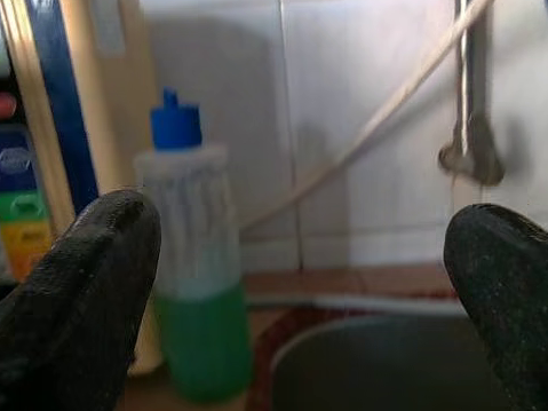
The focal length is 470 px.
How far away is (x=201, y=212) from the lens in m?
0.280

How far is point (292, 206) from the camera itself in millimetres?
476

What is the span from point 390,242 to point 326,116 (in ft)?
0.497

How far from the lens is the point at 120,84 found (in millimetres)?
288

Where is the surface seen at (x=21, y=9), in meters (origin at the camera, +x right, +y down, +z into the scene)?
(-0.142, -0.110, 0.249)

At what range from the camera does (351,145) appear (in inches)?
17.41

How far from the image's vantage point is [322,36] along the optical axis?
436 millimetres

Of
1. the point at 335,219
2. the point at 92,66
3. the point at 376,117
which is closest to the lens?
the point at 92,66

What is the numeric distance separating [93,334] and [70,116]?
0.753ft

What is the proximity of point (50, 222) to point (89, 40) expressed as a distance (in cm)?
11.4

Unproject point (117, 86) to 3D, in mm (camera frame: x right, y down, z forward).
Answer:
(-98, -75, 282)

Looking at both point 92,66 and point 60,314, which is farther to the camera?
point 92,66

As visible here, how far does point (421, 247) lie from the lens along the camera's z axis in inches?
19.32

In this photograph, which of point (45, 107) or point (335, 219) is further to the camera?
point (335, 219)

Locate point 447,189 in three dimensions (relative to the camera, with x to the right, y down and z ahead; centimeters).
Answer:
(18.1, -1.7, 47.4)

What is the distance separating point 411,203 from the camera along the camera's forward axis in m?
0.477

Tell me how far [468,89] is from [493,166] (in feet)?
0.263

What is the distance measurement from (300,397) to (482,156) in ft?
0.843

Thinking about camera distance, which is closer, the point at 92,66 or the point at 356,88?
the point at 92,66

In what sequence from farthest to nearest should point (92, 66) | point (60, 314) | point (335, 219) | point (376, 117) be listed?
1. point (335, 219)
2. point (376, 117)
3. point (92, 66)
4. point (60, 314)

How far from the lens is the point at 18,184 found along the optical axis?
277 millimetres

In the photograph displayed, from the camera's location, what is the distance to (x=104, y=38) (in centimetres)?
27.0

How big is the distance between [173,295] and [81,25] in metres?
0.171
